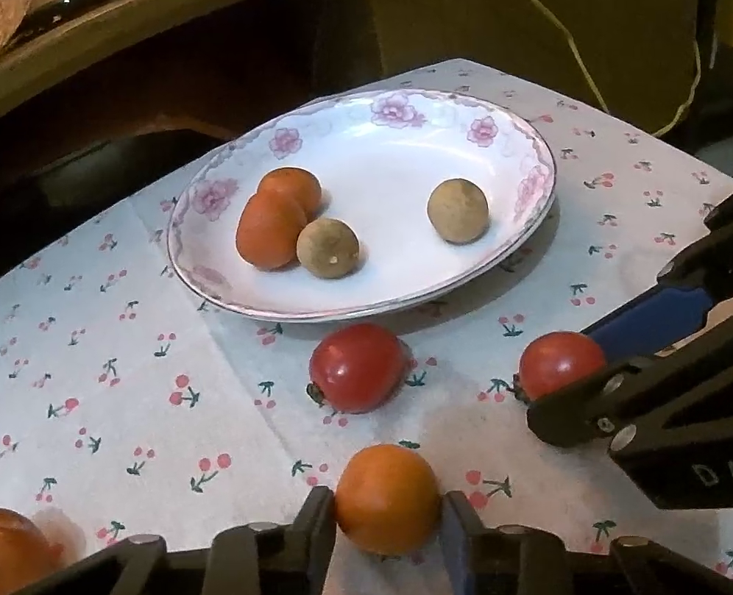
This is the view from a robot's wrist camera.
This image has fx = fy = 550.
The camera depth at the red tomato at (559, 365) is 16.1 centimeters.
The camera is separated from the spot at (490, 539) by 10.2 centimeters.
Relative to the orange fruit at (388, 496), the spot at (353, 224) is further back by 13.3 centimeters.
The z-distance from the camera to the spot at (692, 540) is 13.4 centimeters.
Going straight from the orange fruit at (388, 496) to the red tomato at (559, 365) covers 6.8 centimeters.
Between the spot at (66, 226) and the spot at (449, 468), the one that lies farther from the camera is the spot at (66, 226).
The spot at (96, 306) is at a depth of 27.5 centimeters.
